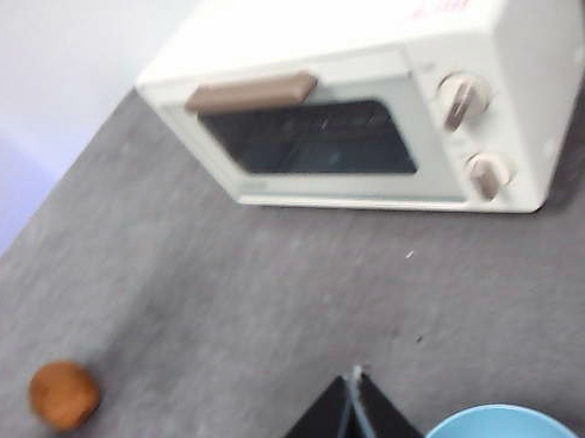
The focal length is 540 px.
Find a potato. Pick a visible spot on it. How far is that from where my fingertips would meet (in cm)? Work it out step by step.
Where the fingertips would meet: pixel (355, 387), depth ≈ 13.4 cm
Potato: pixel (64, 396), depth ≈ 54.4 cm
Ahead = object depth - fingertip depth = 54.4 - 13.4 = 41.0 cm
Right of the fingertips ≈ -29.4 cm
Down from the fingertips ≈ 8.8 cm
Total distance = sqrt(ahead^2 + right^2 + down^2) = sqrt(41.0^2 + (-29.4)^2 + 8.8^2) = 51.2 cm
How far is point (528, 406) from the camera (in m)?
0.39
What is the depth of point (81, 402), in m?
0.55
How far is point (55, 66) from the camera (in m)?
0.95
